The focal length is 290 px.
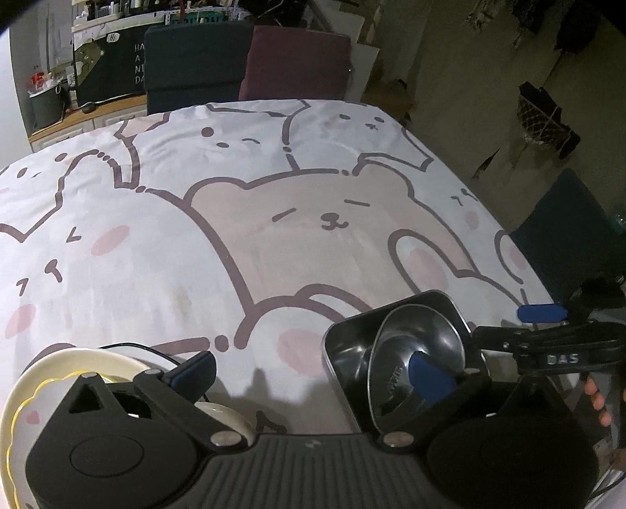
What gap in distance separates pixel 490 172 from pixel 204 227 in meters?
2.53

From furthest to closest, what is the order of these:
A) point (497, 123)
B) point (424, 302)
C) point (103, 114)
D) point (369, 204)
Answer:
point (497, 123) → point (103, 114) → point (369, 204) → point (424, 302)

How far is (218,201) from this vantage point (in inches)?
12.75

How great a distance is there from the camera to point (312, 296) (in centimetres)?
28.3

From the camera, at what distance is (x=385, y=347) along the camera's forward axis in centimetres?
21.8

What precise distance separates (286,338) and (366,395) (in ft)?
0.30

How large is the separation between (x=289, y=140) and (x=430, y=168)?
0.26 metres

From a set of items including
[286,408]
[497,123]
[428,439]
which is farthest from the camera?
[497,123]

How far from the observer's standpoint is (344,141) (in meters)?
0.46

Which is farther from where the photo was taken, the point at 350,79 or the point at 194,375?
the point at 350,79

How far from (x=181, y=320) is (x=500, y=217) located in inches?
98.79

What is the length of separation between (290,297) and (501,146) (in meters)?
2.48

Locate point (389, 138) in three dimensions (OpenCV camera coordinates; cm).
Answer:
(15.3, -29.3, 51.3)

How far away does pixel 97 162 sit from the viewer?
1.049 ft

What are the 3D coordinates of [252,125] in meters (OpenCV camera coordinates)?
(-0.099, -0.268, 0.432)

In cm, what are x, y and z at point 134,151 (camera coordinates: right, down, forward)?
(-26.6, -20.1, 34.5)

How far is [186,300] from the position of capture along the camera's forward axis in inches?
9.86

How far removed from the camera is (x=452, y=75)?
6.317ft

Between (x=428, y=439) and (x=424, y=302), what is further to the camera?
(x=424, y=302)

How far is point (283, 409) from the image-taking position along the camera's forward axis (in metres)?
0.22

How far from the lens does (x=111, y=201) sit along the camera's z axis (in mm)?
290

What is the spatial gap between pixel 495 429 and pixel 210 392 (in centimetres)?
20.8

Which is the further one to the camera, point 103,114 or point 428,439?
point 103,114
